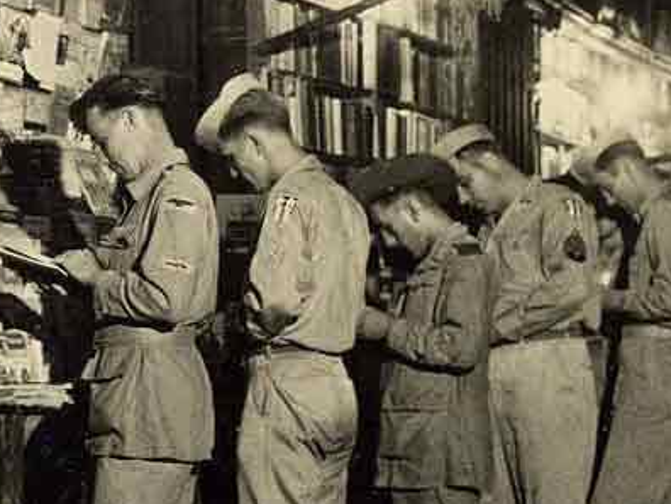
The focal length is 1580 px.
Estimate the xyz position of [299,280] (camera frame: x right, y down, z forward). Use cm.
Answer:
(-11, 9, 491)

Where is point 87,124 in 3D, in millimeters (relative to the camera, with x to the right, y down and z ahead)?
(-751, -384, 4772)

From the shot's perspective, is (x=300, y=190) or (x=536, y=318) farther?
(x=536, y=318)

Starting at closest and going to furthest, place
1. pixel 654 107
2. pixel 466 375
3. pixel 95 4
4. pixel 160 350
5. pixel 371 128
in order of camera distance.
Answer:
pixel 160 350
pixel 466 375
pixel 95 4
pixel 371 128
pixel 654 107

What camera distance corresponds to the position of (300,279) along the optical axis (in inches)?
193

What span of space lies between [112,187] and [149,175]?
73.0 inches

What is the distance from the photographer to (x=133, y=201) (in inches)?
186

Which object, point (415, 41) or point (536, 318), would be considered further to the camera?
point (415, 41)

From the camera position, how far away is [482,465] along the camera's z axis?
539 centimetres

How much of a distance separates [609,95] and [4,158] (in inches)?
271

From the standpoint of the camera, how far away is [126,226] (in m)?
4.71

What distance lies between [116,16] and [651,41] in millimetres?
7022

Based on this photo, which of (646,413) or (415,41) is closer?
(646,413)

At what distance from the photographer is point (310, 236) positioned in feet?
16.1

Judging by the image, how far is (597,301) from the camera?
6.09m

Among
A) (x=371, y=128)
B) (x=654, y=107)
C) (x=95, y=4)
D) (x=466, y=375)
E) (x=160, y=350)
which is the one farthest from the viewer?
(x=654, y=107)

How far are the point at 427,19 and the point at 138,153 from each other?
494 centimetres

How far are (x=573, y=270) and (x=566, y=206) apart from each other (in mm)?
261

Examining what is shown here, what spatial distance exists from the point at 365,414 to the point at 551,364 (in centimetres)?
100

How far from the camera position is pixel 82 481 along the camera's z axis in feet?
15.4

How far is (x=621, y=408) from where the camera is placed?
6.28 m

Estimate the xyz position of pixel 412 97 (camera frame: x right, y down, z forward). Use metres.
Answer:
(0.44, -0.88, 9.19)

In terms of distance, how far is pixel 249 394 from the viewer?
4933mm
